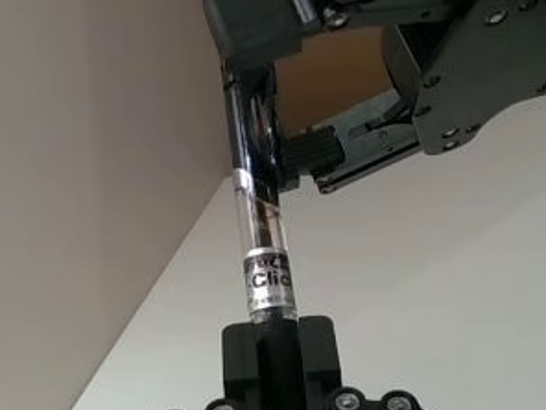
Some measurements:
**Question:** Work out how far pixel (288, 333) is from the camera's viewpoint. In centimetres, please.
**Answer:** 16.7

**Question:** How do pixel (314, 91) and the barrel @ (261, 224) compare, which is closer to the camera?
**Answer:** barrel @ (261, 224)

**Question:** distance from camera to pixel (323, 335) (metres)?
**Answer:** 0.166

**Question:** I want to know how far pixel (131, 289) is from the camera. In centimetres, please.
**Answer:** 70.5

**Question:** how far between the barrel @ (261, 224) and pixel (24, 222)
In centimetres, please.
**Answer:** 47.7

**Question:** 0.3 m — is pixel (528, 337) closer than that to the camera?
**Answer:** No

